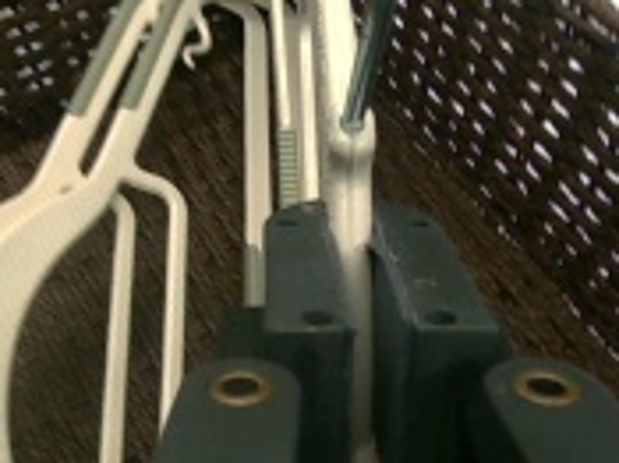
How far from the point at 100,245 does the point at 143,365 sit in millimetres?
53

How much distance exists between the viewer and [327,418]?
0.267 feet

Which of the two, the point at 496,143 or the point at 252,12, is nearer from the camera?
the point at 496,143

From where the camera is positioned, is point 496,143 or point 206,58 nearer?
point 496,143

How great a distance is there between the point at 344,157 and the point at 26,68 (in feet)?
0.78

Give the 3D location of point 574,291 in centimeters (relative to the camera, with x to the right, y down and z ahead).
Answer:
(9.7, 2.2, 28.5)

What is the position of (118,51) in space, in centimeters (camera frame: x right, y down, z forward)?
(-7.2, -6.8, 28.4)

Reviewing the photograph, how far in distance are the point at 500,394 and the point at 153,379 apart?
21.6cm

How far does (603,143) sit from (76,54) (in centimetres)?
21.0

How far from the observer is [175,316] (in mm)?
284

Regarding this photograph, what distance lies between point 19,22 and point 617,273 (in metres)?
0.24

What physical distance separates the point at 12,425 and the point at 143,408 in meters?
0.04

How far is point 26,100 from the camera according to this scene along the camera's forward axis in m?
0.32

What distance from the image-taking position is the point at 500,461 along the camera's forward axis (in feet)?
0.23

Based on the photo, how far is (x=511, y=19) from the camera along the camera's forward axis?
24.8cm

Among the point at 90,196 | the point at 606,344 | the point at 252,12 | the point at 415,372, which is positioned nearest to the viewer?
the point at 415,372

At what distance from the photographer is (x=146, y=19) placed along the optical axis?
0.30 metres

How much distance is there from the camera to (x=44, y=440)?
0.26 metres

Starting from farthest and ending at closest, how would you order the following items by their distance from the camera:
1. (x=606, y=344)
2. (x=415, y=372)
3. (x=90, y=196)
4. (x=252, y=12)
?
1. (x=252, y=12)
2. (x=606, y=344)
3. (x=90, y=196)
4. (x=415, y=372)

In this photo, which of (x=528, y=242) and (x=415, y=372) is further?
(x=528, y=242)

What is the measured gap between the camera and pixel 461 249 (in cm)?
30.3

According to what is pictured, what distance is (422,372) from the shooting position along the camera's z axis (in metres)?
0.08

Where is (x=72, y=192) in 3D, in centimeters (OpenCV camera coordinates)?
(-7.3, -1.2, 23.4)
